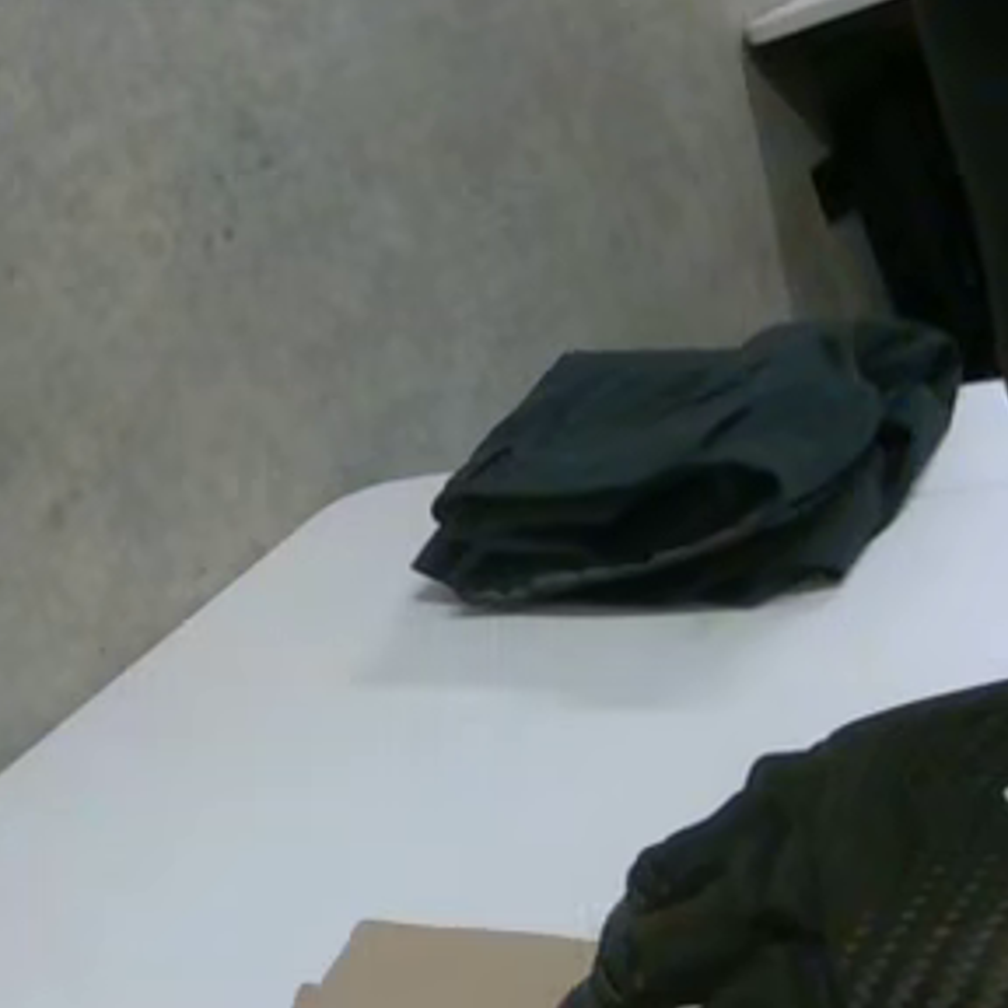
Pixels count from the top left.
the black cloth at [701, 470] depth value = 596 mm
